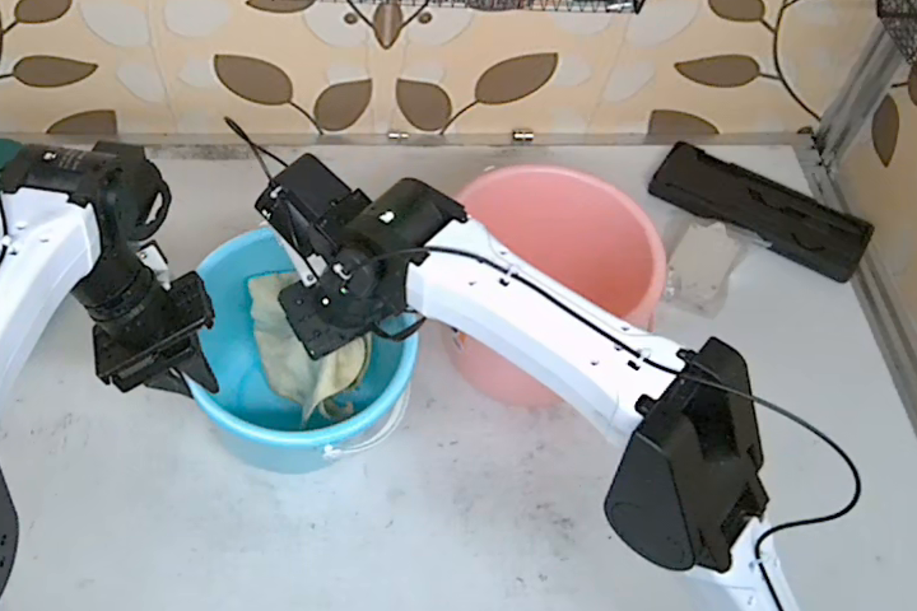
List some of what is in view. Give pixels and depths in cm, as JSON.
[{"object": "black plastic tray", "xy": [828, 241], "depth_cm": 109.3}, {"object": "clear bag with white part", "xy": [698, 280], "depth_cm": 103.9}]
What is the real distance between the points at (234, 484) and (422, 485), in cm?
18.6
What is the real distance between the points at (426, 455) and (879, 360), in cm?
51.7
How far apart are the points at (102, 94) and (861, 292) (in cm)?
95.0
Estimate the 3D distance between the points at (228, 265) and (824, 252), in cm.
71.0
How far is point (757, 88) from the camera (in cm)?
120.5
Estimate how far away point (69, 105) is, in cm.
122.8
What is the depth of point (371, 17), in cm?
111.8
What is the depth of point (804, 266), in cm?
109.0
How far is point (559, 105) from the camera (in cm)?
122.1
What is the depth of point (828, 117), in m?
1.233
